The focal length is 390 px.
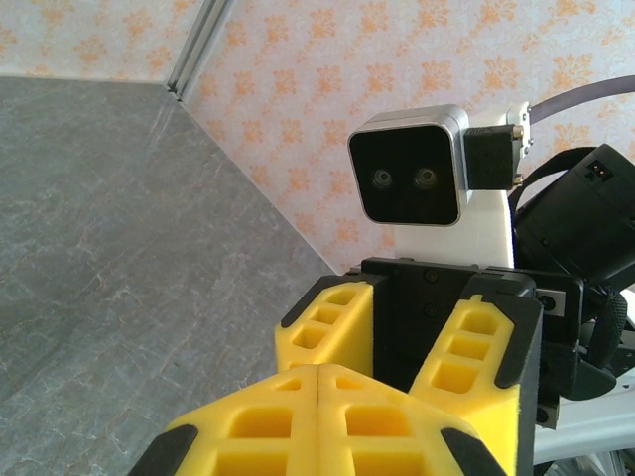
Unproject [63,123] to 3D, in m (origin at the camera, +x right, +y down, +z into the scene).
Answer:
(-0.356, -0.166, 0.554)

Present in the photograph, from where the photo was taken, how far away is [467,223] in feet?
0.513

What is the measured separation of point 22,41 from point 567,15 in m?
0.765

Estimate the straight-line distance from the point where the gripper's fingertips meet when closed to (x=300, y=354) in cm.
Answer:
3.4

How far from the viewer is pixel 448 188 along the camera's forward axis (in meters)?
0.146

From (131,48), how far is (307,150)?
36.8 cm

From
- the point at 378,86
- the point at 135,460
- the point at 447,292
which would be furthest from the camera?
the point at 378,86

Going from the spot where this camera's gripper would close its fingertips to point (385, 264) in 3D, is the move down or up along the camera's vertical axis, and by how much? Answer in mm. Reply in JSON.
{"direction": "up", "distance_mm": 24}

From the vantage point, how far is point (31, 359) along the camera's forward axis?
1.140 ft

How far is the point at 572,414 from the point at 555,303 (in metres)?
0.295

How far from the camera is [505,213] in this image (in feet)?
0.486

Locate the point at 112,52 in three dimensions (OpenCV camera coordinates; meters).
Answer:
(-0.353, -0.330, 0.681)

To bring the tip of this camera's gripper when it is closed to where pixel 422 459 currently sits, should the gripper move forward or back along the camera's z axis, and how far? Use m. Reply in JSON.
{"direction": "back", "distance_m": 0.037}

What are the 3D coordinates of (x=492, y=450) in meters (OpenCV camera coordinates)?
(0.043, 0.051, 0.093)

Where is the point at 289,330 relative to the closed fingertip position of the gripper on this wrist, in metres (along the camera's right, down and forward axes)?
(-0.010, -0.002, 0.046)

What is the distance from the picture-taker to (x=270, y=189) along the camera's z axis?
0.833m

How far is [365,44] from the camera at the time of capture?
2.156 feet

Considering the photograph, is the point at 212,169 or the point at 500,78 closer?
the point at 500,78

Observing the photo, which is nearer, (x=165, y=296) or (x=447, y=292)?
(x=447, y=292)

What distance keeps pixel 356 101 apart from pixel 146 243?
0.429 meters

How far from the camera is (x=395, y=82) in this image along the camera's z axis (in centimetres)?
65.3

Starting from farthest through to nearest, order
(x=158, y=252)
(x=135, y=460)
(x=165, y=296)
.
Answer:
1. (x=158, y=252)
2. (x=165, y=296)
3. (x=135, y=460)

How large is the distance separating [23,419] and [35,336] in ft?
0.245

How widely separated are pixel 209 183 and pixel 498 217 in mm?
580

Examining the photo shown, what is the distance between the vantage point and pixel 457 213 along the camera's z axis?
149 millimetres

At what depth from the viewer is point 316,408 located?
0.069 m

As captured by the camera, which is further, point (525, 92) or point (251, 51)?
point (251, 51)
